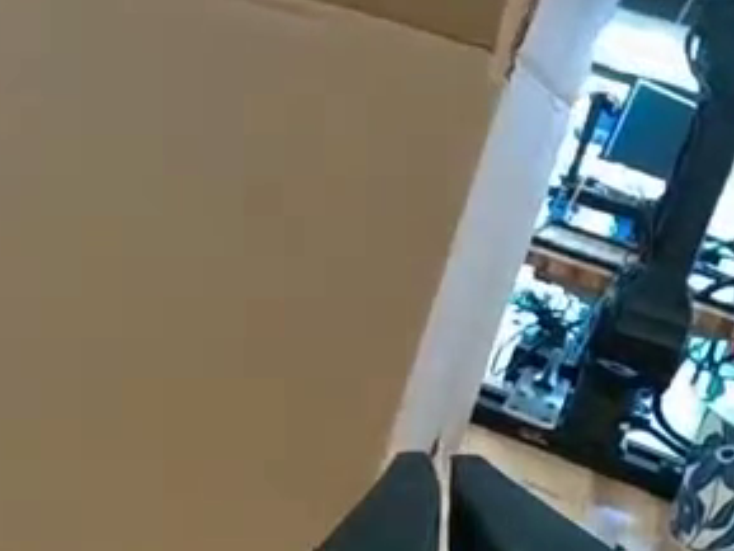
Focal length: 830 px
[INFO] camera range to the spot at 217,430: 312 mm.
[INFO] camera range to the spot at 199,11: 285 mm.
[INFO] camera range to the spot at 600,410: 741 mm.
[INFO] camera range to the spot at 278,125: 282 mm.
